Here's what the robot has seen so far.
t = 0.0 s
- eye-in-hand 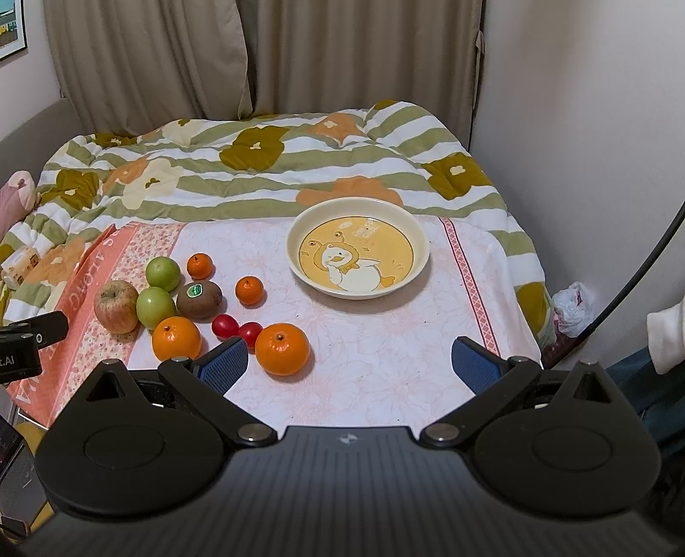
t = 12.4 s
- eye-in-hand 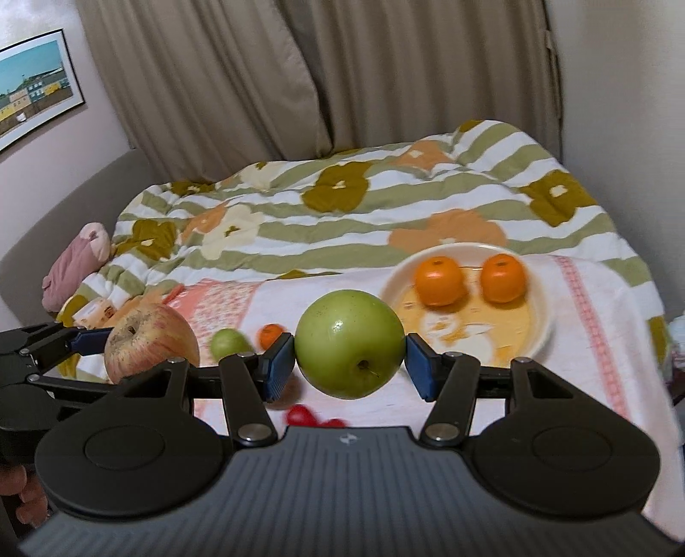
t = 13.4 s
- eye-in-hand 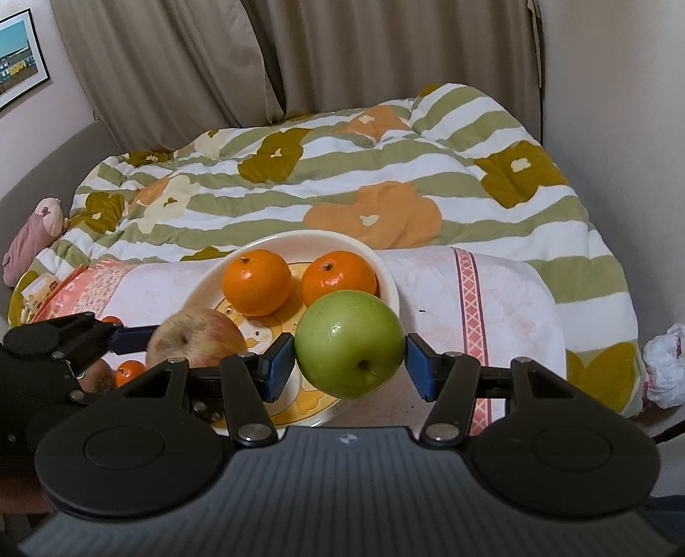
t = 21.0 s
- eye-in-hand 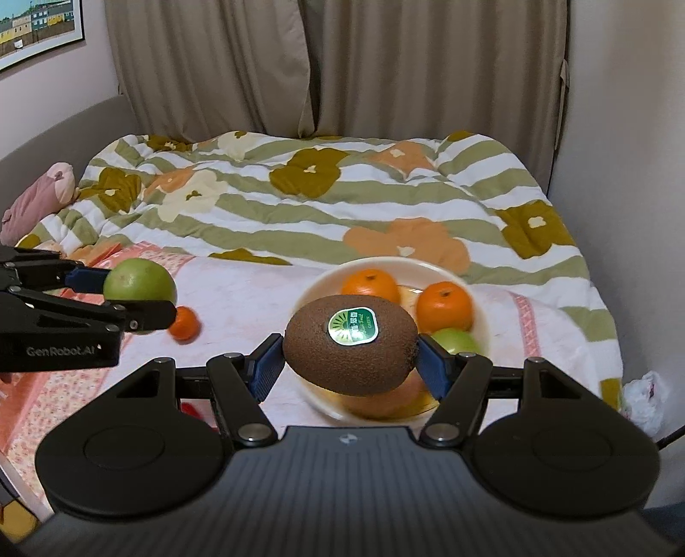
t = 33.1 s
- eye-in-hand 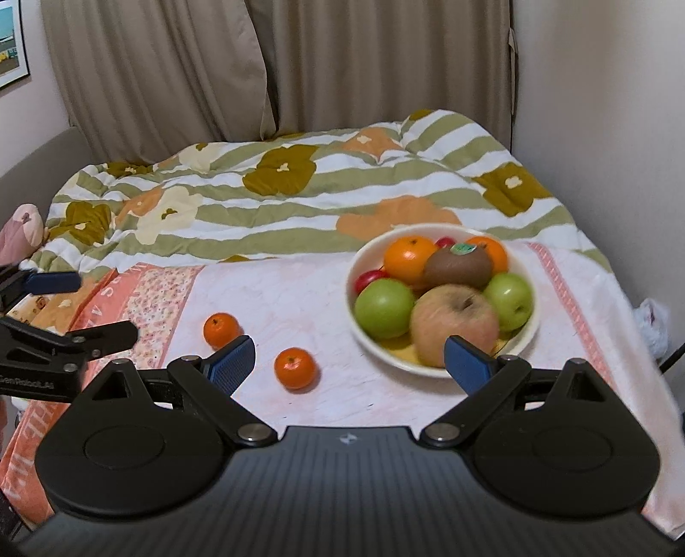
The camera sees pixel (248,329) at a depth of 32.8 centimeters.
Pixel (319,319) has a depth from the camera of 32.8 centimeters.
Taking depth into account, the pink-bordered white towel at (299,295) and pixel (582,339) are 31.7 centimeters apart.
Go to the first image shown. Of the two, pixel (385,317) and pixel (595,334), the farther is pixel (595,334).
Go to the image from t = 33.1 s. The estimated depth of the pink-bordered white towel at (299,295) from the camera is 35.6 centimeters.
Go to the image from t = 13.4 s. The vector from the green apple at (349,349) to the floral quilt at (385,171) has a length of 66.0 centimeters.
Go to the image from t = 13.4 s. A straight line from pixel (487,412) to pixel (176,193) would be 108.9 centimeters long.
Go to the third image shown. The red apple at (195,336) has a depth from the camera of 17.2 centimeters.
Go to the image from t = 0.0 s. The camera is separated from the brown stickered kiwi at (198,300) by 36.3 centimeters.
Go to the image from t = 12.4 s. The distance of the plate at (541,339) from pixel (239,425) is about 29.3 centimeters.
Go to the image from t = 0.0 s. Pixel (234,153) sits 106.1 centimeters from the camera.
